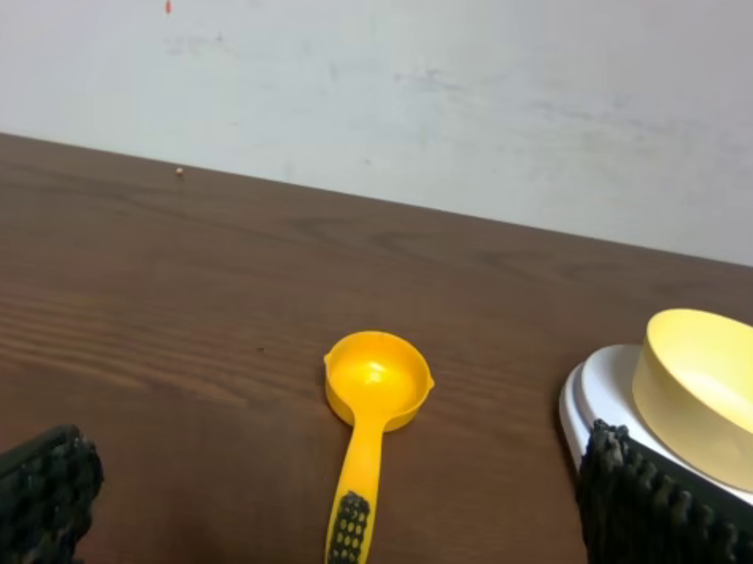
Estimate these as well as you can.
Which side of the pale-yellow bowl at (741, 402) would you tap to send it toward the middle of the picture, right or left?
Right
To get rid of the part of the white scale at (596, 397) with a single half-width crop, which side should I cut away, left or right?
Right
